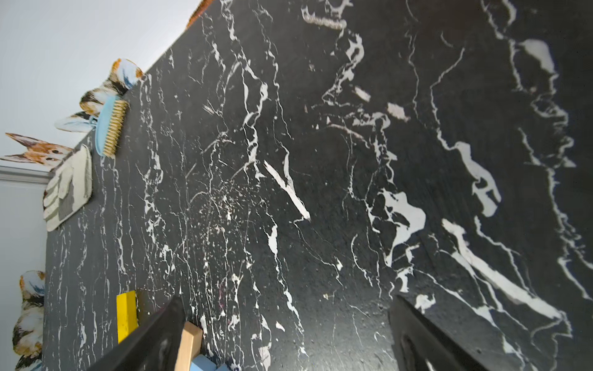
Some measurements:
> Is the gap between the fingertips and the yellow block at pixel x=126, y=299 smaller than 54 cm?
yes
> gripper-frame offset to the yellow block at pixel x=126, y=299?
25.3 cm to the left; 20.2 cm down; 15.3 cm forward
